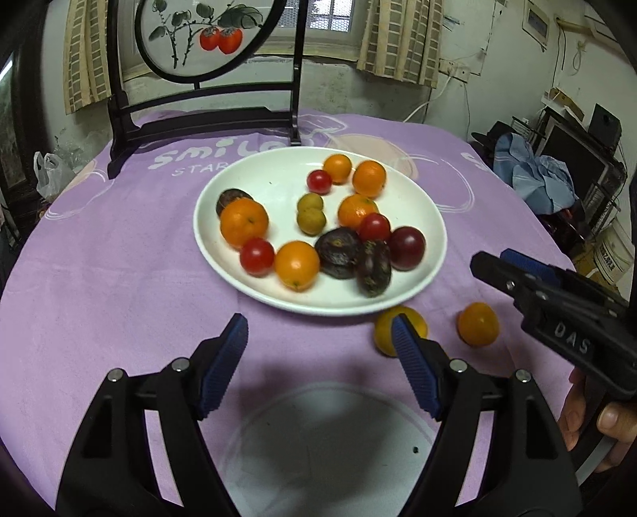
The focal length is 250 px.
the red tomato at (257, 252) width	1 in
viewer distance to the large white plate at (273, 176)	12 in
